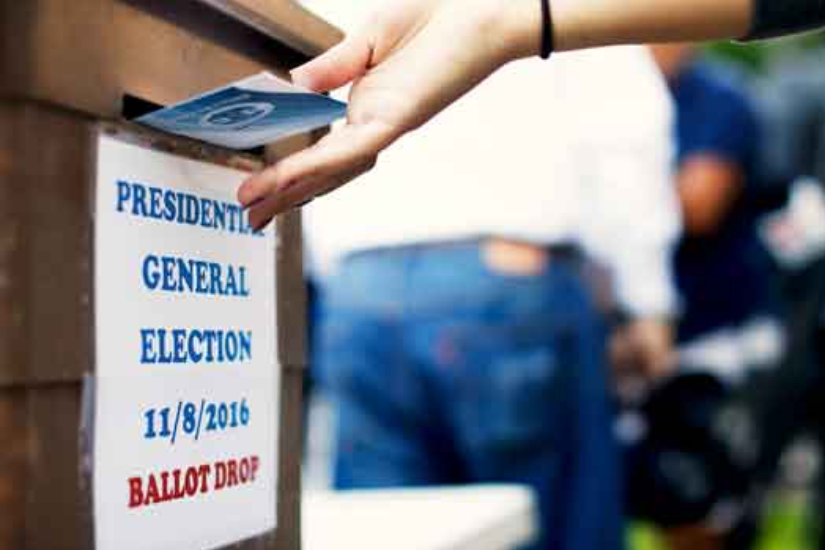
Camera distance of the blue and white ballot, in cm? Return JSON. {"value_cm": 103.4}
